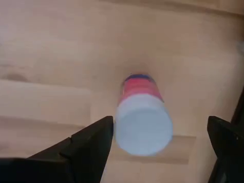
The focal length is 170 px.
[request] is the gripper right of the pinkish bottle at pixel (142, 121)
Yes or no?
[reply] yes
